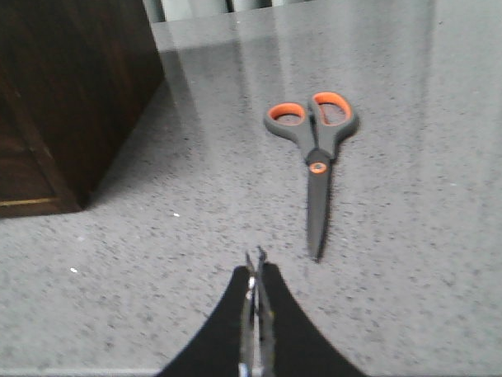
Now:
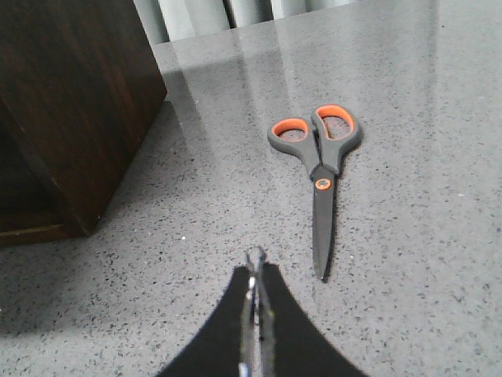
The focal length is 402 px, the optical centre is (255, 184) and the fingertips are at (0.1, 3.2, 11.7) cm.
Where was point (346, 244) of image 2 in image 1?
[339, 227]
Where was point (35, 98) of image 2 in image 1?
[31, 64]
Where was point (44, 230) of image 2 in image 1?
[34, 202]
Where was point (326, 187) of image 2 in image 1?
[321, 171]
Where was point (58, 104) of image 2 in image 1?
[54, 72]
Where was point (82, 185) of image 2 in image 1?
[75, 157]
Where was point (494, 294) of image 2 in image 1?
[485, 280]
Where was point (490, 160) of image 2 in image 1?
[483, 152]
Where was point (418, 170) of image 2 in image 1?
[412, 159]
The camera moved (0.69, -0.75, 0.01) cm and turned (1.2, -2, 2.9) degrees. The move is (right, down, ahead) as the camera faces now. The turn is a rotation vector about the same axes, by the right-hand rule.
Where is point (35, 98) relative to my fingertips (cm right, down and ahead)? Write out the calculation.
Match in image 1: (31, 64)
Lens distortion: small
Corrected for the turn = (31, 64) rotated by (-1.2, 2, -2.9) degrees = (45, 86)
Disparity in y = 86 - 98 = -12 px
Pixels from centre = 86 - 184 = -98 px
Depth = (focal length * move down - pixels from centre * move ahead) / disparity = (402 * (-0.75) - (-98) * 0.01) / (-12) = (-301.5 - (-0.98)) / (-12) = -300.52 / (-12) = 25.0 cm
Right of the camera: about -13.5 cm
Down from the camera: about -5.3 cm
From the fingertips = (right, down, depth) - fingertips = (-13.5, -5.3, 25.0) - (0.1, 3.2, 11.7) = (-13.6, -8.5, 13.3) cm
Between the fingers? no
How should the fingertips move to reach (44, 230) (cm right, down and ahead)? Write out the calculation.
Match in image 1: (34, 202)
Lens distortion: small
Corrected for the turn = (34, 202) rotated by (-1.2, 2, -2.9) degrees = (53, 221)
Disparity in x = 53 - 44 = 9 px, too small to triangulate
Depth: about 29.8 cm
Right of the camera = (x - centre x) * depth / focal length = (44 - 255) * 29.8 / 402 = -15.6 cm
Down from the camera = (y - centre y) * depth / focal length = (230 - 184) * 29.8 / 402 = 3.4 cm
From the fingertips = (right, down, depth) - fingertips = (-15.6, 3.4, 29.8) - (0.1, 3.2, 11.7) = (-15.7, 0.2, 18.1) cm
Between the fingers? no
